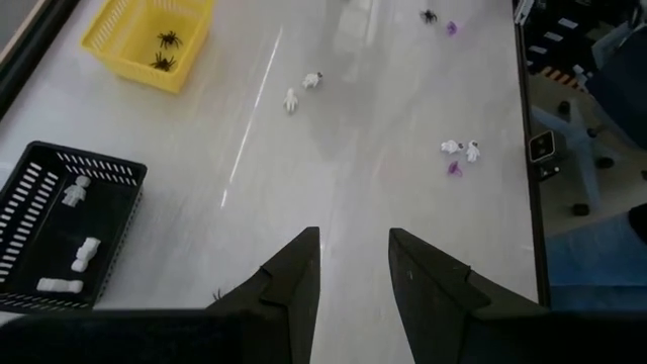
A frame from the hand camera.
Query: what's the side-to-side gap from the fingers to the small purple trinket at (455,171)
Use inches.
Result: right: 7.3 in
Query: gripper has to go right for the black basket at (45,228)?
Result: no
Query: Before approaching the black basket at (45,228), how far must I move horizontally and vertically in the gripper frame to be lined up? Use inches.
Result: left: 12.1 in, then down: 4.1 in
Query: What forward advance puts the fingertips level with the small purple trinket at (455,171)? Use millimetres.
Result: approximately 379 mm
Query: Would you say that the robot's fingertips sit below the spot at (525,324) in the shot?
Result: no
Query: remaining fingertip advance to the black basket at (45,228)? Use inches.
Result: approximately 8.2 in
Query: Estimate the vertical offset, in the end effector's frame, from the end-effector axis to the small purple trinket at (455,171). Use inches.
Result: down: 3.7 in
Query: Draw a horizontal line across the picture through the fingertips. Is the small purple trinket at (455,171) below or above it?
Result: above
